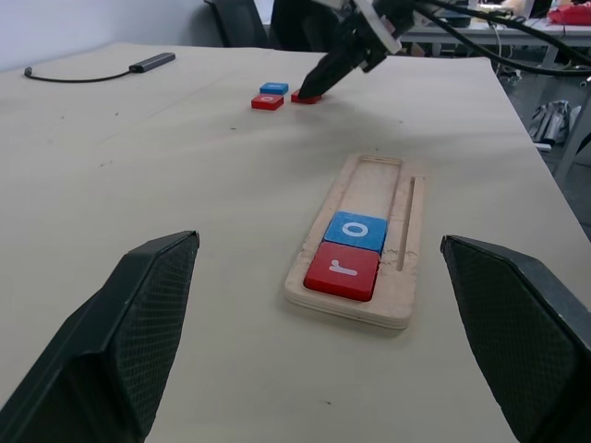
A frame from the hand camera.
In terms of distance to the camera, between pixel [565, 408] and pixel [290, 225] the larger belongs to pixel [290, 225].
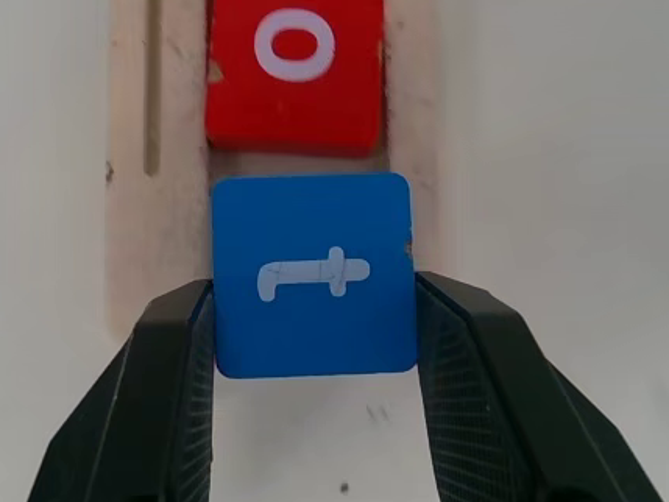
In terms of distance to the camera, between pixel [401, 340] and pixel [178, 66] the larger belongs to pixel [178, 66].
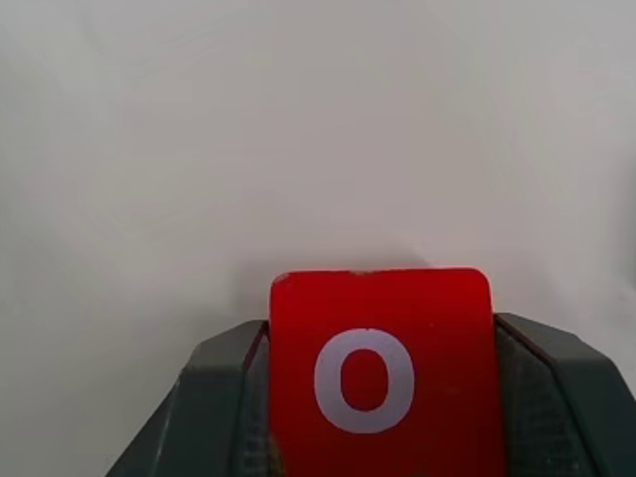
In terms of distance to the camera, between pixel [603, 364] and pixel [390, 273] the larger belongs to pixel [390, 273].
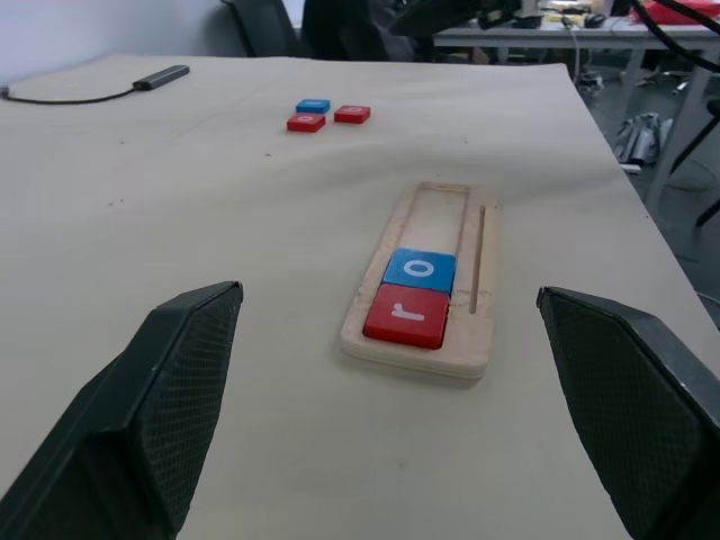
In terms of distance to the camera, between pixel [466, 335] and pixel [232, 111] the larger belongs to pixel [232, 111].
